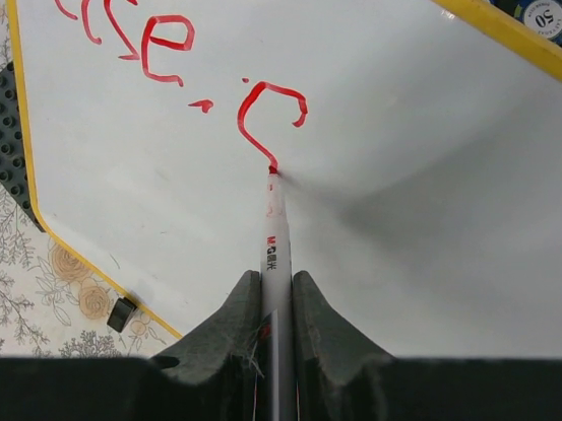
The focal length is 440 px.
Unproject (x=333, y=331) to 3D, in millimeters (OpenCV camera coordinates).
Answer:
(11, 25, 91)

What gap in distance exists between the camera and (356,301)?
0.205 m

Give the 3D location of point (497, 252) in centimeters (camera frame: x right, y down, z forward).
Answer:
(7.8, 1.5, 15.8)

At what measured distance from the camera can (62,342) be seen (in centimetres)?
35.6

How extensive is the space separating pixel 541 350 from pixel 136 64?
0.672ft

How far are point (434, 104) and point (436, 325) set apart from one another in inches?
3.91

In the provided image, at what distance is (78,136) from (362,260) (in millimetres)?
163

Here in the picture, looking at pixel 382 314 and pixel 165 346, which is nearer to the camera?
pixel 382 314

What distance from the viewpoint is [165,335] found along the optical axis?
1.142ft

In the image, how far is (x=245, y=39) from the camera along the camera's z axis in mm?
160

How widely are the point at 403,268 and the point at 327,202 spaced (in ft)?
0.137

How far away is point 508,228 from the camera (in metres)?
0.151

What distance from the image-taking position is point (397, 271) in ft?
0.601

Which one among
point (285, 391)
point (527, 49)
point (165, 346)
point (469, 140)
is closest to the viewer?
point (285, 391)

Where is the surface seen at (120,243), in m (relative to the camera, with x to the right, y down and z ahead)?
(-0.103, 0.022, 0.280)

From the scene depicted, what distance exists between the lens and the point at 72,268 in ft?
1.182

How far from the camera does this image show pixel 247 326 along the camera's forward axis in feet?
0.315

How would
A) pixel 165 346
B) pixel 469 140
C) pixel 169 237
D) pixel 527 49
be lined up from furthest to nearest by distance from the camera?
1. pixel 165 346
2. pixel 169 237
3. pixel 469 140
4. pixel 527 49

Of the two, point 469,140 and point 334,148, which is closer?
point 469,140

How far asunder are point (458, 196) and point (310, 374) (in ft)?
0.354

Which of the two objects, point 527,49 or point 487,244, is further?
point 487,244

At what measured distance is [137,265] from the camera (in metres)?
0.286

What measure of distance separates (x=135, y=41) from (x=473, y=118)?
0.444 feet
